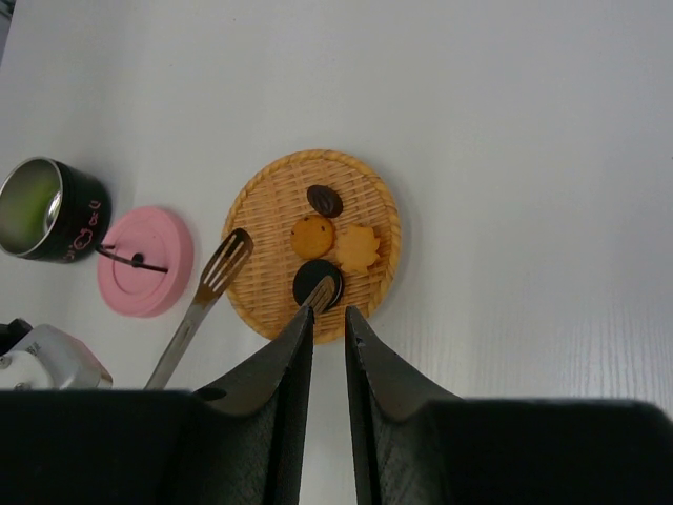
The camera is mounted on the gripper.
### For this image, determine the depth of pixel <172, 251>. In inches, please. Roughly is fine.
The depth is 17 inches.

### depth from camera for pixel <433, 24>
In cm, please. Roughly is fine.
I'd estimate 38 centimetres.

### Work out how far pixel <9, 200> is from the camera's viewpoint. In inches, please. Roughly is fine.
Looks like 19 inches.

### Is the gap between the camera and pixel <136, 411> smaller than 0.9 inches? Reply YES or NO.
NO

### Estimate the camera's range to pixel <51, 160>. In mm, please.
Roughly 459 millimetres from the viewpoint.

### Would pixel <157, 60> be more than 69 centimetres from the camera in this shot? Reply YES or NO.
NO

